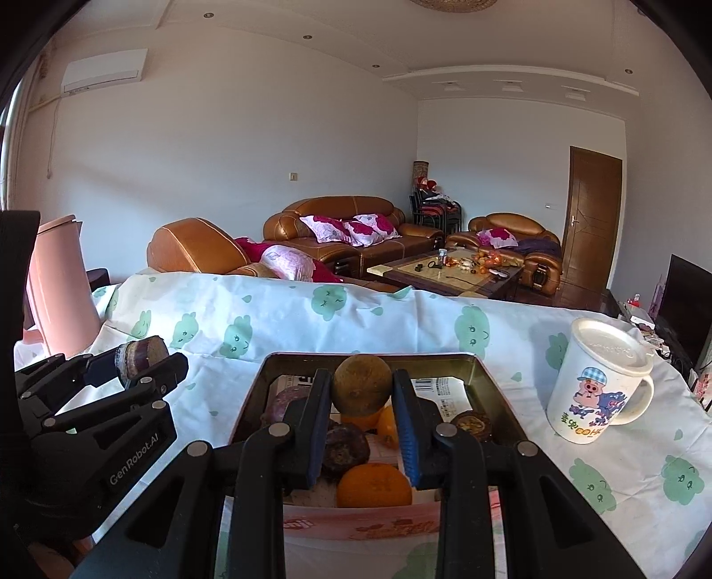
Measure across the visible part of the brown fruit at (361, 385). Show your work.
Physical size: about 2.7 cm
Opposite edges: (361, 354), (361, 416)
Size in the image = 416 - 354 = 62 px
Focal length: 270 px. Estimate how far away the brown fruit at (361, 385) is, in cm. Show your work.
Distance from the camera = focal length * physical size / size in the image = 270 * 2.7 / 62 = 11.8 cm
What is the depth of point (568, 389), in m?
0.18
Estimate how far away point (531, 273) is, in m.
2.68
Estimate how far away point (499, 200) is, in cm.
355.9
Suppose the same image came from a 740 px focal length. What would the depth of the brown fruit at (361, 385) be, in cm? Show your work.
Distance from the camera = focal length * physical size / size in the image = 740 * 2.7 / 62 = 32.2 cm
